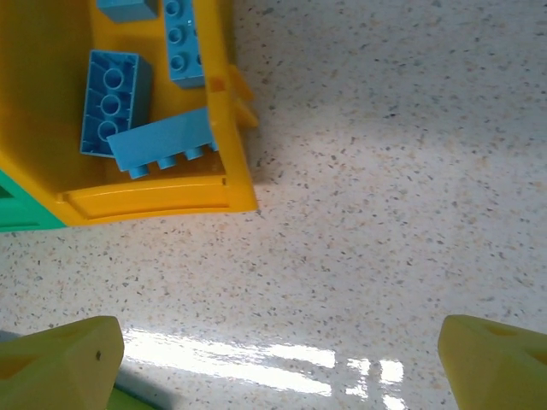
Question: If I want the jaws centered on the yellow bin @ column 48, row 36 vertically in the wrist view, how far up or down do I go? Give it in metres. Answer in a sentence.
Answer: In the wrist view, the vertical jog that puts the tool tip in line with the yellow bin is 0.077 meters up.

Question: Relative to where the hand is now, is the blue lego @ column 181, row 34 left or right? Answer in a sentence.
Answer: Compared with the jaws, the blue lego @ column 181, row 34 is off to the left.

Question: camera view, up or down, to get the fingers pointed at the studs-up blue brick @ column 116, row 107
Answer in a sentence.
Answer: The gripper, to aim squarely at the studs-up blue brick @ column 116, row 107, must move in the image up.

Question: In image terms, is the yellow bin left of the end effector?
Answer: yes

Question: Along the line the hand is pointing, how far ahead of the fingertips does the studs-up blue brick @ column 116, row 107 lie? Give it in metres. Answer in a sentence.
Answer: The studs-up blue brick @ column 116, row 107 lies ahead of the gripper tips, along the gripper axis, by 0.149 meters.

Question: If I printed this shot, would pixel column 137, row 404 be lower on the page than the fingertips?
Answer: Yes.

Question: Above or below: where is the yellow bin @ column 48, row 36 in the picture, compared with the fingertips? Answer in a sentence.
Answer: The yellow bin @ column 48, row 36 appears above the fingertips in the picture.

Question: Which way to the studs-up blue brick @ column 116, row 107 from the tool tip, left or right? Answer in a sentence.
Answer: With the gripper as reference, the studs-up blue brick @ column 116, row 107 sits to the left.

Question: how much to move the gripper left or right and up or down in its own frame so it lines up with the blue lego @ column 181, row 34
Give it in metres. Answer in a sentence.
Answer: The alignment correction needed for the blue lego @ column 181, row 34 in the gripper's frame is 0.057 meters left and 0.078 meters up.

